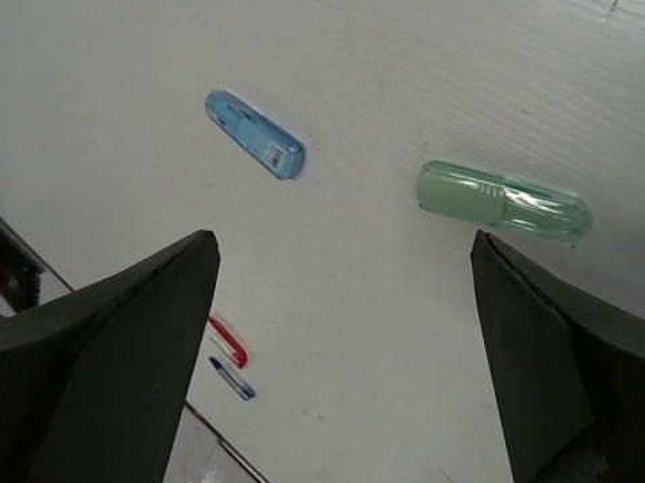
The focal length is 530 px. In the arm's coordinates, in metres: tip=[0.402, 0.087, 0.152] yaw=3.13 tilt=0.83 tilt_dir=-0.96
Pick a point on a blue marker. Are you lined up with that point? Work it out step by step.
Blue marker: at (272, 146)
Where the gripper would land if lowered straight down: (504, 163)
Offset right in the picture ≈ -0.145 m
Offset up in the picture ≈ -0.006 m (measured in the arm's xy plane; from this camera angle, the point appears above the landing spot)
Picture right, in the arm's axes = (cos(yaw), sin(yaw)) = (cos(3.13), sin(3.13)) = (-1.000, 0.012)
Picture up, in the arm's axes = (-sin(yaw), cos(yaw)) = (-0.012, -1.000)
Move = offset right × picture right + offset up × picture up = -0.145 × (-1.000, 0.012) + (-0.006) × (-0.012, -1.000) = (0.145, 0.004) m
Goal = tip + move = (0.402, 0.087) + (0.145, 0.004) = (0.547, 0.091) m
Length of the move = √(0.145² + 0.004²) = 0.145 m
Lined up (within 0.02 m)? 0.145 ≥ 0.02, so no
